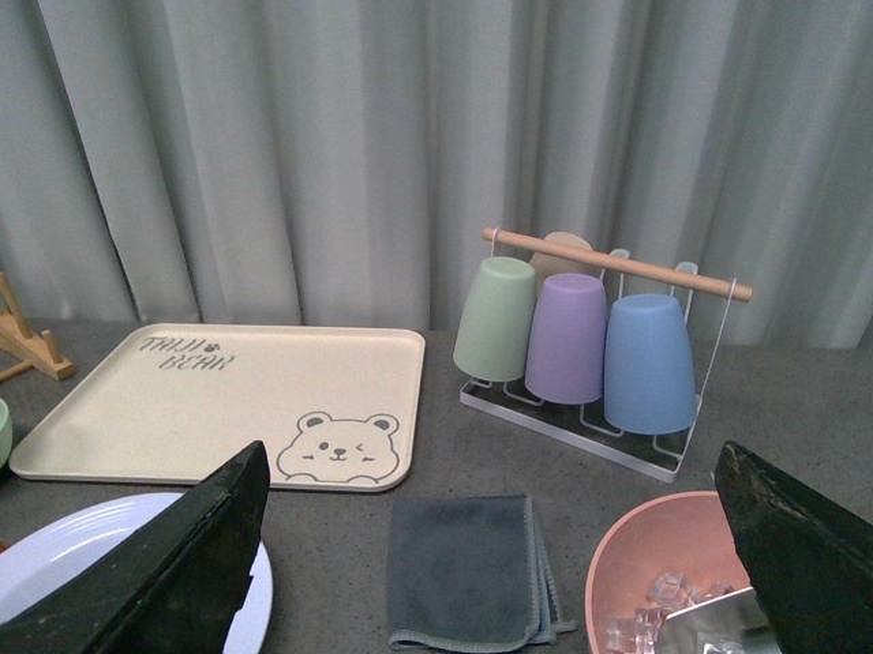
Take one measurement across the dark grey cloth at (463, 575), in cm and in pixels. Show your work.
Actual size ≈ 12.2 cm
Edge pixels: (388, 577), (550, 573)
Size in the image = sqrt((550 - 388)^2 + (577 - 573)^2) = 162 px
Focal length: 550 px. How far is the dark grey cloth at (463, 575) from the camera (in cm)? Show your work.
Depth = focal length * actual size / size in the image = 550 * 12.2 / 162 = 41.4 cm
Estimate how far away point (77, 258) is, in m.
0.711
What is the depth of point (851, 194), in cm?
64.3
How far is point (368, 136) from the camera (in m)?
0.603
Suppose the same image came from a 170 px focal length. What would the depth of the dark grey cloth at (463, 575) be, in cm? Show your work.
Depth = focal length * actual size / size in the image = 170 * 12.2 / 162 = 12.8 cm
